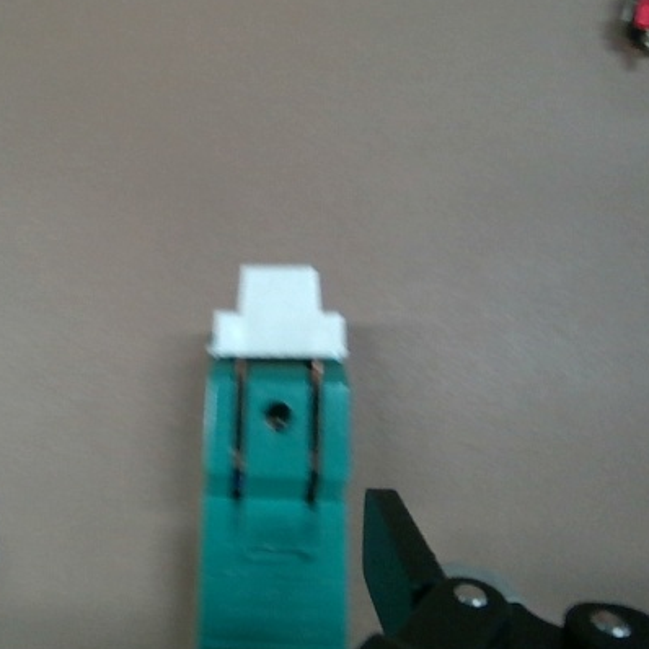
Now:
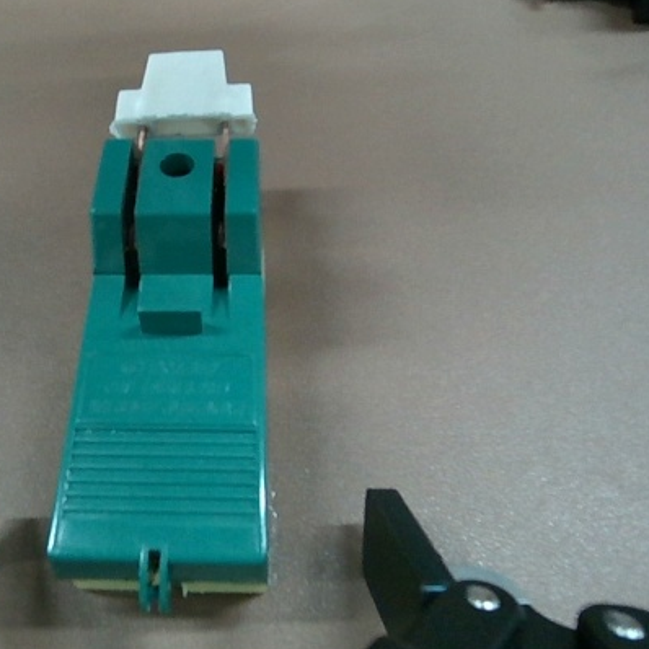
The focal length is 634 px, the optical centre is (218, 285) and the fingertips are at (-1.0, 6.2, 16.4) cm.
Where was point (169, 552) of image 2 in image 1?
out of view
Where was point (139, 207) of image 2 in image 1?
[246, 462]
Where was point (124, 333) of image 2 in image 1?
[235, 557]
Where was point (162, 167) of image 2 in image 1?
[264, 413]
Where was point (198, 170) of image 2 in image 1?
[295, 421]
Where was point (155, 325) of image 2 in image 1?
[260, 555]
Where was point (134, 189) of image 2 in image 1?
[237, 427]
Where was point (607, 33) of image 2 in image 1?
out of view
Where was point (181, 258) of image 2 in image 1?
[279, 493]
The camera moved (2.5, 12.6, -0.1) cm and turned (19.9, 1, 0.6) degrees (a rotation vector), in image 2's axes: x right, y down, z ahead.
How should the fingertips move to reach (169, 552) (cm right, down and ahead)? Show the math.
Same point in image 1: out of view, so can't triangulate
Depth by eye ≈ 11.8 cm
Right of the camera = (x − centre x) × depth / focal length = (169 − 218) × 11.8 / 634 = -0.9 cm
Down from the camera = (y − centre y) × depth / focal length = (552 − 285) × 11.8 / 634 = 5.0 cm
Offset = (right, down, depth) − fingertips = (-0.9, 5.0, 11.8) − (-1.0, 6.2, 16.4) = (0.1, -1.2, -4.6) cm
Between the fingers? maybe
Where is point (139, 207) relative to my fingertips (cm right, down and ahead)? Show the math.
Same point in image 1: (246, 462)
Lens distortion: small
Without the rotation = (246, 462) rotated by (-19.9, -1, -0.6) degrees = (242, 737)
Parallax in y = 737 − 207 = 530 px
Pixels from centre = 737 − 285 = 452 px
Depth = (focal length × move down − pixels from centre × move ahead) / parallax = (634 × 12.6 − 452 × (-0.1)) / 530 = (7988.4 − (-45.2)) / 530 = 8033.6 / 530 = 15.2 cm
Right of the camera = (x − centre x) × depth / focal length = (139 − 218) × 15.2 / 634 = -1.9 cm
Down from the camera = (y − centre y) × depth / focal length = (207 − 285) × 15.2 / 634 = -1.9 cm
Offset = (right, down, depth) − fingertips = (-1.9, -1.9, 15.2) − (-1.0, 6.2, 16.4) = (-0.9, -8.1, -1.2) cm
Between the fingers? no
